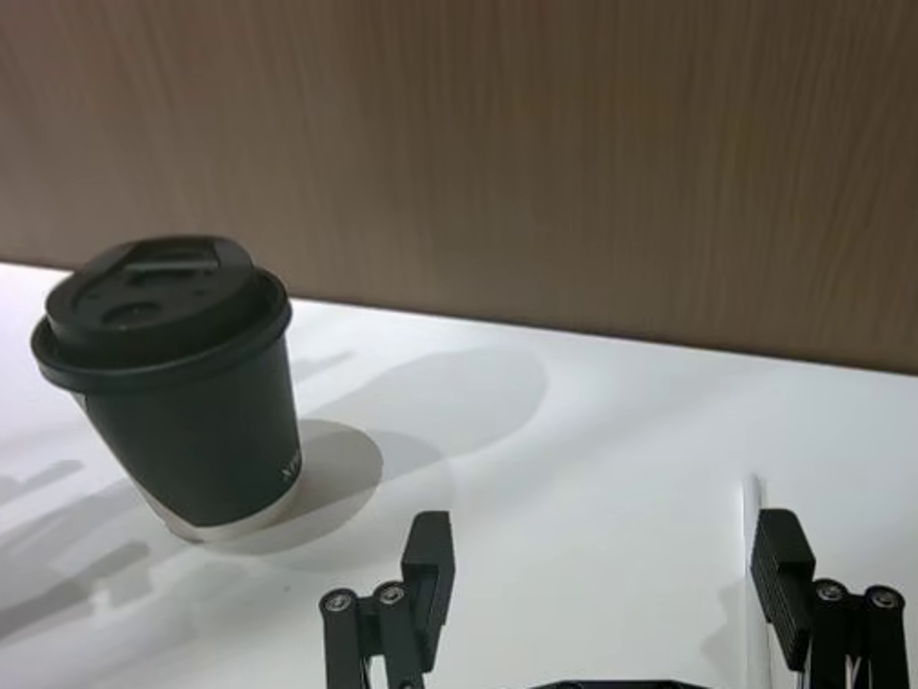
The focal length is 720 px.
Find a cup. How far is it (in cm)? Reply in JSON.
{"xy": [175, 382], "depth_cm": 24.2}
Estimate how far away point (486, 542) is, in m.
0.303
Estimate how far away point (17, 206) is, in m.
0.512
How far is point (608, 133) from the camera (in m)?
0.361
